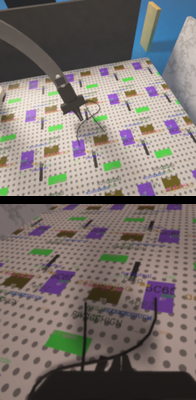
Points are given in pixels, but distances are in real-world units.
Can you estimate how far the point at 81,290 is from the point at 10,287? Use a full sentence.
Measured point to point, the point at 10,287 and the point at 81,290 are 13.1 cm apart.
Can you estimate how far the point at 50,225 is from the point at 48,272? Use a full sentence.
Measured point to point, the point at 48,272 and the point at 50,225 are 22.1 cm apart.
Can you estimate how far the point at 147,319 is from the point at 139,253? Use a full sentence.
Measured point to point, the point at 139,253 and the point at 147,319 are 14.7 cm apart.
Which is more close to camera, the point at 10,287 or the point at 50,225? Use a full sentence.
For the point at 10,287 versus the point at 50,225, closer to the camera is the point at 10,287.
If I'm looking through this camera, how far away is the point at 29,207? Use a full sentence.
Seen from the camera, the point at 29,207 lies at a depth of 64.1 cm.
